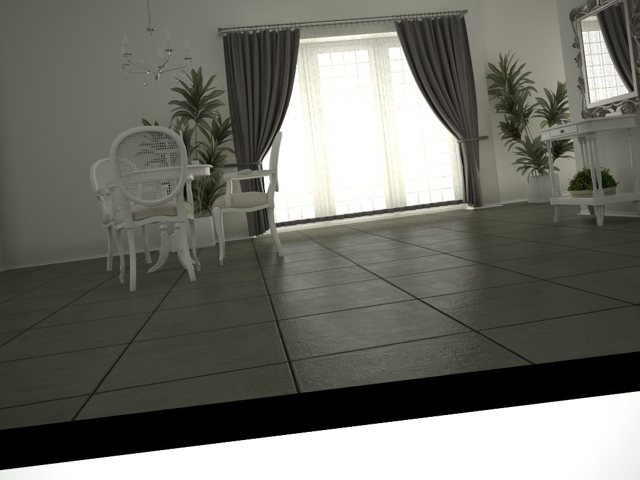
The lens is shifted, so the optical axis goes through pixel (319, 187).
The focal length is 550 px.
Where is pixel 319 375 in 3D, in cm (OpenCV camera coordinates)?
(0, 53, 155)

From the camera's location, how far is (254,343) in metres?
1.97

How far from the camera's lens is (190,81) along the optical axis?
23.0ft

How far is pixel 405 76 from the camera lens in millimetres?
7394

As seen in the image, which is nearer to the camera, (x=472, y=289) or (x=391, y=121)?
(x=472, y=289)

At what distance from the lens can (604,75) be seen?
14.9 ft

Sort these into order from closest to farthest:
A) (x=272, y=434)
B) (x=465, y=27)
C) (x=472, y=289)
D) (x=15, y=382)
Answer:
(x=272, y=434)
(x=15, y=382)
(x=472, y=289)
(x=465, y=27)

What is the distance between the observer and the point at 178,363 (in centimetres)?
184

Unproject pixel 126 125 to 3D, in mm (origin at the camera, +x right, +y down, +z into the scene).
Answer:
(-2416, -773, 6892)

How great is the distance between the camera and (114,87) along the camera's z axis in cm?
688

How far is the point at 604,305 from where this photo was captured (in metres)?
1.92

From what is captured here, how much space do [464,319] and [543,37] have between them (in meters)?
7.18

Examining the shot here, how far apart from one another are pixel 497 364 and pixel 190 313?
5.29 feet

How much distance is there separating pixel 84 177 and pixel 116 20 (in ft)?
6.58

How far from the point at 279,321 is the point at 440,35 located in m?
5.85

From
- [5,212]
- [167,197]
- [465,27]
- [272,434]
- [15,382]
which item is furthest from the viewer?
[465,27]

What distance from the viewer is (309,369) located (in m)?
1.62

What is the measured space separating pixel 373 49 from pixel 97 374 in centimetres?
616

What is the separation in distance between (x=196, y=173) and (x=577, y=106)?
11.3 feet

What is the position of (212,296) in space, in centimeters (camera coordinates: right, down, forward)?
(-59, 60, 305)

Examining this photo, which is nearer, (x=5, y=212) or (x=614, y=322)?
(x=614, y=322)

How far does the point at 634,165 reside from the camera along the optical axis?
163 inches

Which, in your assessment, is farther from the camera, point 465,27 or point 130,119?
point 465,27
